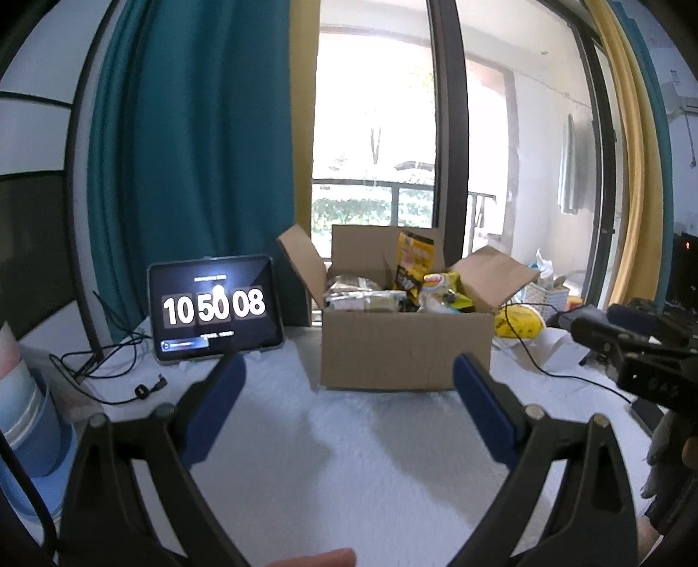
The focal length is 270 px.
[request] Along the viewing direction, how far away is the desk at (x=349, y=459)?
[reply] 269 millimeters.
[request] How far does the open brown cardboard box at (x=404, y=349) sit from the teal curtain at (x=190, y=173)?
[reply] 465 millimeters.
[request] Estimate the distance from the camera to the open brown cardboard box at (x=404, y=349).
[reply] 368 millimeters.
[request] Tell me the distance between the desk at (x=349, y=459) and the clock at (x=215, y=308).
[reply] 336 millimeters.
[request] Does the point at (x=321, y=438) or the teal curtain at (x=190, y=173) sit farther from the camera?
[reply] The teal curtain at (x=190, y=173).
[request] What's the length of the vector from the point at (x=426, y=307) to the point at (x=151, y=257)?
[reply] 549 millimeters.
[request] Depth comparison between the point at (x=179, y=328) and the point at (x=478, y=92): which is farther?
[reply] The point at (x=478, y=92).
